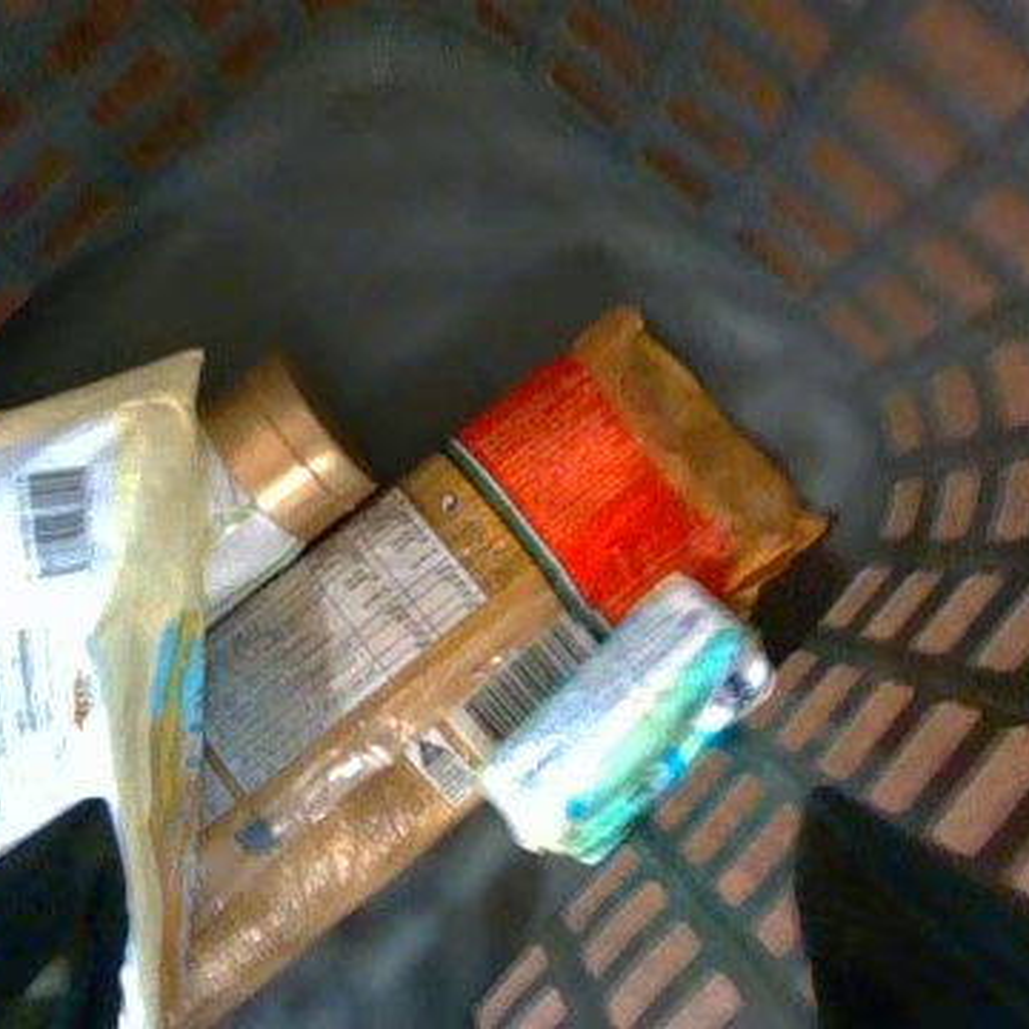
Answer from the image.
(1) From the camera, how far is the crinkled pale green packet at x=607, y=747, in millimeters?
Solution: About 224 millimeters
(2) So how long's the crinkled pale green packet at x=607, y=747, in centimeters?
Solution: About 7.7 centimeters
